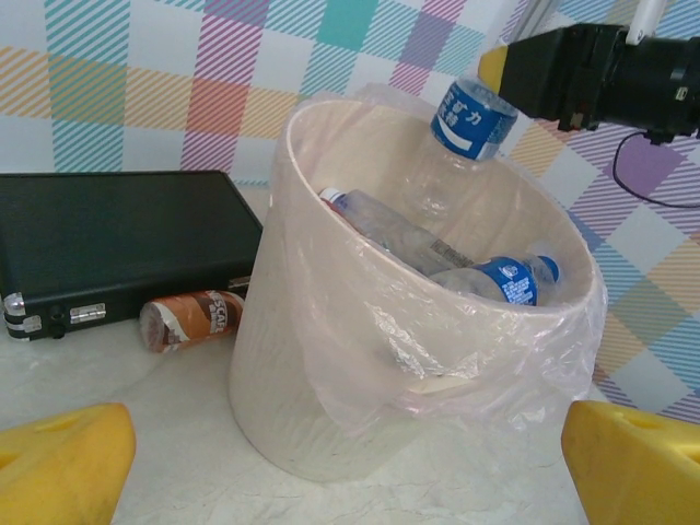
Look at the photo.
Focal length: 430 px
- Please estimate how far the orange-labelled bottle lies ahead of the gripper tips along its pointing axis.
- About 304 mm
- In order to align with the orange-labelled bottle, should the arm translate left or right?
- Left
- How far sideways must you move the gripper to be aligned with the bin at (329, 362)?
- Left 9 mm
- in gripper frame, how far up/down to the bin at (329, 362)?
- Down 101 mm
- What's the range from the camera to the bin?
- About 269 mm
